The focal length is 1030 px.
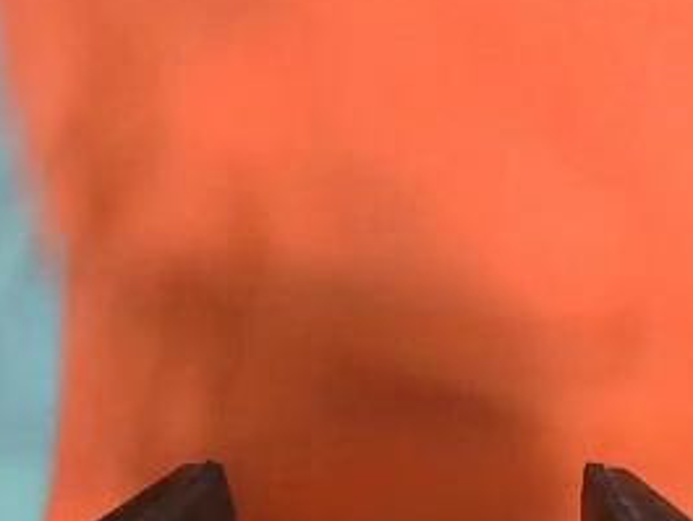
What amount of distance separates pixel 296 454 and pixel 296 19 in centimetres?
7.3

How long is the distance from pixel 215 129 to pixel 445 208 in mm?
40

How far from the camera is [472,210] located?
17.3cm

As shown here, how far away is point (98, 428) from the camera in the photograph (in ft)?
0.599

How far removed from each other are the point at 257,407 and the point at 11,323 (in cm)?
4.4

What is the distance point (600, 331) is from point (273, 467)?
0.062 meters

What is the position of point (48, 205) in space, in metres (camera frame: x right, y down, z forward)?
(-0.049, -0.009, 0.177)

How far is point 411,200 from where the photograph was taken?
0.568 feet

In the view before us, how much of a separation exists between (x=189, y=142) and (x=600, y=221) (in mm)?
69

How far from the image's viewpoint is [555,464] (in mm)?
178

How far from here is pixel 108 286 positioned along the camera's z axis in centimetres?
17.8

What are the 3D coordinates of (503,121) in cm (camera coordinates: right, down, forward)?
(2.6, -2.3, 17.0)

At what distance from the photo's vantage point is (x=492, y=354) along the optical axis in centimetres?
17.6

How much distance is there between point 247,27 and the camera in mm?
170

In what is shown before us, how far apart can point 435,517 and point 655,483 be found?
4.0cm

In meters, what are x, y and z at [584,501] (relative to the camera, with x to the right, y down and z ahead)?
(0.042, 0.042, 0.174)

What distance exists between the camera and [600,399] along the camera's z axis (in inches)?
6.94

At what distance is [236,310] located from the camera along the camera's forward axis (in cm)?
17.7
